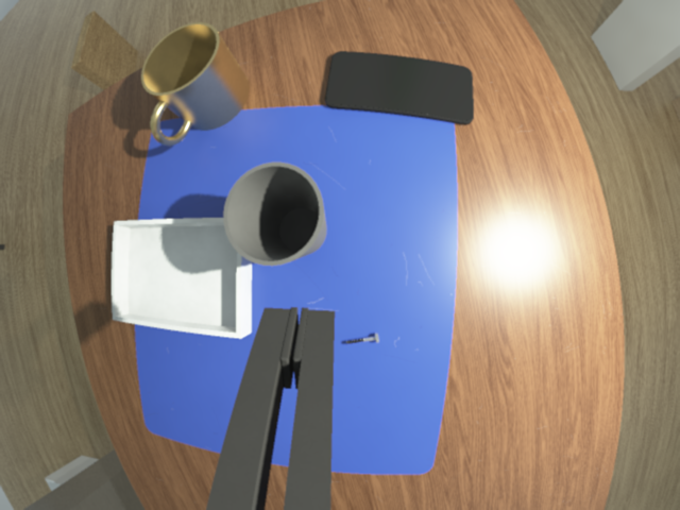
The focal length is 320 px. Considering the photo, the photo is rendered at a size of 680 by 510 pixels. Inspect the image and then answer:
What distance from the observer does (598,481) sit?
26.1 cm

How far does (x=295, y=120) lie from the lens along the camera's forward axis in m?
0.31

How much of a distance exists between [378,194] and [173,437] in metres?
0.38

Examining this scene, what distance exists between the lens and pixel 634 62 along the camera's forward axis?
83.2cm

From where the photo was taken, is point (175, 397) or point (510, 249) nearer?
point (510, 249)

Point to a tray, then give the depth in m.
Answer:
[181,276], 0.312 m

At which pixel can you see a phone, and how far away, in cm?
(401, 86), 29.6 cm

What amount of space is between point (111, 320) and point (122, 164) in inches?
7.96

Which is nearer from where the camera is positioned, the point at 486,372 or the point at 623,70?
the point at 486,372

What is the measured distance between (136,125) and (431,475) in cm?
56.3

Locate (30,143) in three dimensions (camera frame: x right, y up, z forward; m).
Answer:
(-2.110, 0.756, 1.304)

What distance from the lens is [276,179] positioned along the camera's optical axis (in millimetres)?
227

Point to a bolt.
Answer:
(364, 339)

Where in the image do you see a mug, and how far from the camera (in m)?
(204, 92), 0.252 m

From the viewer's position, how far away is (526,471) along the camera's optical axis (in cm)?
27.5

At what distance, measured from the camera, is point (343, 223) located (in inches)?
11.93

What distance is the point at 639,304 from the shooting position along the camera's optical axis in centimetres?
98.8

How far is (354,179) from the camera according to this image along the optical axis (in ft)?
1.00

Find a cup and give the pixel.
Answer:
[275, 215]

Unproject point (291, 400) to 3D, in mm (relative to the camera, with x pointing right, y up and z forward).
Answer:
(-50, -150, 301)

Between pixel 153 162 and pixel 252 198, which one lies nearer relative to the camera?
pixel 252 198

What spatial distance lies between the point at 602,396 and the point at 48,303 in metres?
2.21
